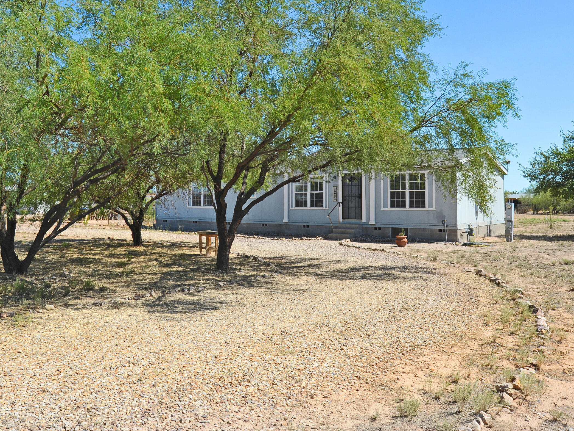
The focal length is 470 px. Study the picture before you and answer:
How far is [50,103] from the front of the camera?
606cm

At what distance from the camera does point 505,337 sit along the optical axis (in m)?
5.98

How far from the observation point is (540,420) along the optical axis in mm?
3718

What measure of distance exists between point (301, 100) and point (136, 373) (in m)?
5.68

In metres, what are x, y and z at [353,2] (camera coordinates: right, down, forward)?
(1.23, -3.99, 9.00)

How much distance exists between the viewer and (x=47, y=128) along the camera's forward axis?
20.0ft

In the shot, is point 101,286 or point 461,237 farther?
point 461,237

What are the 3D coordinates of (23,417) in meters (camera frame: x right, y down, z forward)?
(-1.94, 1.50, 3.33)

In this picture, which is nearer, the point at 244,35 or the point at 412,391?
the point at 412,391

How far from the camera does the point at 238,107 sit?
7717 millimetres

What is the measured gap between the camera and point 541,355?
5197mm

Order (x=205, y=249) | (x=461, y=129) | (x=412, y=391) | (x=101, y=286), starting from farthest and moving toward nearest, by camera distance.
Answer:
(x=205, y=249)
(x=461, y=129)
(x=101, y=286)
(x=412, y=391)

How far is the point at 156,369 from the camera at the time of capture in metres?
4.45

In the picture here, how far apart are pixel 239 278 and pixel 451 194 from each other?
5.93 m

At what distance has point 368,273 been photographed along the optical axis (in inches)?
439

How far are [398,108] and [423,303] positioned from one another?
3.59 metres

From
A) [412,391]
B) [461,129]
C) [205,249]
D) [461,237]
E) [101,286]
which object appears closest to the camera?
[412,391]

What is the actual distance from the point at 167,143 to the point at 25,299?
3605mm

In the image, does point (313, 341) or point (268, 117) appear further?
point (268, 117)

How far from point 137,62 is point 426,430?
5264 mm

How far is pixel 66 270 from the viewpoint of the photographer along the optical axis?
10.8 m

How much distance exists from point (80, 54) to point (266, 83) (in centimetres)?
398

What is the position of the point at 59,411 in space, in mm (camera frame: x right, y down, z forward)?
(-1740, 1498, 3463)
